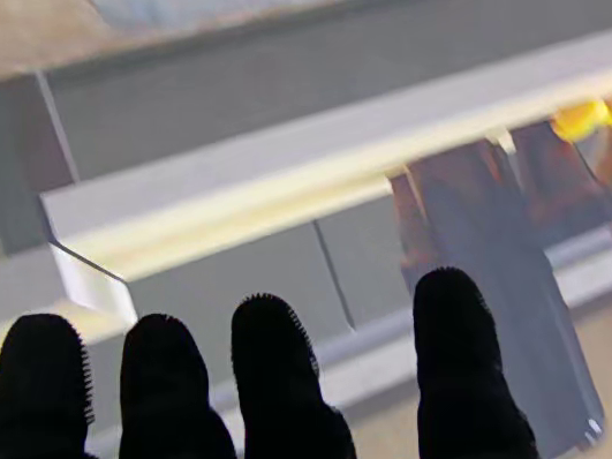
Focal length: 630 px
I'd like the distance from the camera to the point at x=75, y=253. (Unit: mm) Roughly 415 mm.
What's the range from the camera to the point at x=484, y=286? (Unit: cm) 47.4 cm, roughly.
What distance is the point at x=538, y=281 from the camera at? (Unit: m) 0.485 m, roughly.
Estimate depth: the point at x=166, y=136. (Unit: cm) That's 43.9 cm.
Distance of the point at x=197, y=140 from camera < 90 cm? Yes.
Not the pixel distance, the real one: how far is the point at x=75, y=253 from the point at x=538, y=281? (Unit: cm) I'd say 33.9 cm.
